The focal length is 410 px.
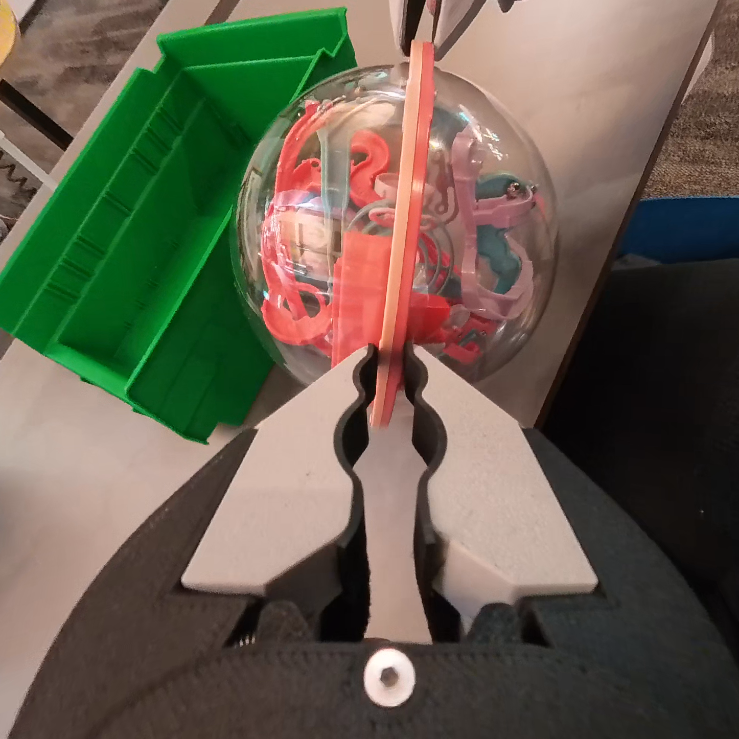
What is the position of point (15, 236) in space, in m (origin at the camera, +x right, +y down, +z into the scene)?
(-0.490, -0.181, 0.615)

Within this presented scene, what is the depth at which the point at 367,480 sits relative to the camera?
26.2 cm

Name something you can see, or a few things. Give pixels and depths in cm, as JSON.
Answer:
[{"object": "green bin", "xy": [124, 242], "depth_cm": 40.0}, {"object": "maze ball", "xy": [393, 226], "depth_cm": 13.8}]

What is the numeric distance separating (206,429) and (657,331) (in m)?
0.331

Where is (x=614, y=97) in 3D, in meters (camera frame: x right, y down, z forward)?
(0.173, -0.191, 0.293)

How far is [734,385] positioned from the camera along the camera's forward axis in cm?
17.6

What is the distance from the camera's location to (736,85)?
1.000 meters

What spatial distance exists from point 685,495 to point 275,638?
30.2 cm

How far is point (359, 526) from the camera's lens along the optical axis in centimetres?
7.3

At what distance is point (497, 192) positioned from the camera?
5.91 inches

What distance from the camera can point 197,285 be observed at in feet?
0.803

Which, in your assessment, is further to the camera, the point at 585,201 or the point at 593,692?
the point at 585,201

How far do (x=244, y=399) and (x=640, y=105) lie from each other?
34.6 centimetres

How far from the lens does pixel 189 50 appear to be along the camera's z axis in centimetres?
38.1

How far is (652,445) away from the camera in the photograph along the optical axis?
0.274 metres

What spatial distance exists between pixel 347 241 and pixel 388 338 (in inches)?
1.41
